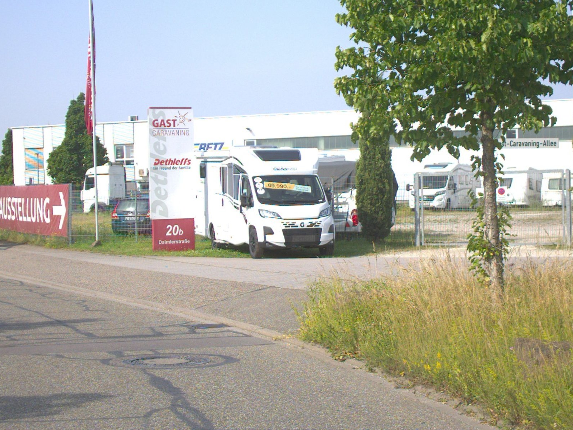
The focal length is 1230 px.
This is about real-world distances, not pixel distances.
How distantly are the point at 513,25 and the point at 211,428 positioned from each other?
4.38m

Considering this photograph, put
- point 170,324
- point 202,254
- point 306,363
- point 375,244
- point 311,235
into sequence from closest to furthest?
point 306,363
point 170,324
point 311,235
point 202,254
point 375,244

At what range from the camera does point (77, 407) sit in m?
9.22

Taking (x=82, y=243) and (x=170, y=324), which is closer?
(x=170, y=324)

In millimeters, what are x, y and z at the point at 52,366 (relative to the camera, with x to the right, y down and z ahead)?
(-2226, 1434, 11675)

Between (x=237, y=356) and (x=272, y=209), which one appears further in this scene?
(x=272, y=209)

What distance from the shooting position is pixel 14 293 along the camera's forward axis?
22552mm

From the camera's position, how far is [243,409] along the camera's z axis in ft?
30.0

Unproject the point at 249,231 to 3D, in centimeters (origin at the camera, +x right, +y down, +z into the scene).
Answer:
(-95, 41, 3138)

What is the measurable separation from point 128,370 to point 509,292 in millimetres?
3726

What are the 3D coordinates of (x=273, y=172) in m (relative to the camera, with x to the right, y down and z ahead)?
(-0.33, -1.06, 30.84)

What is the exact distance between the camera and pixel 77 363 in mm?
11875

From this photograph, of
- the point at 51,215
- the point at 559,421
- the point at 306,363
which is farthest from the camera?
the point at 51,215

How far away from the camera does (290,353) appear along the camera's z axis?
1256cm

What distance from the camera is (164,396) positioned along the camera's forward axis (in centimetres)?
978

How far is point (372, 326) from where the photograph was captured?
38.5 ft

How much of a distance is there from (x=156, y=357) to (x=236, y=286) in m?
8.92

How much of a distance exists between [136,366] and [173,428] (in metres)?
3.31

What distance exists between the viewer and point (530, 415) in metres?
7.97

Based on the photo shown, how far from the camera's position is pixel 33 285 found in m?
24.5

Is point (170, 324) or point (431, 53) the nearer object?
point (431, 53)

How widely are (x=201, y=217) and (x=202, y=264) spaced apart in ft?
19.3

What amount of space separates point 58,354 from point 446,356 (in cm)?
448
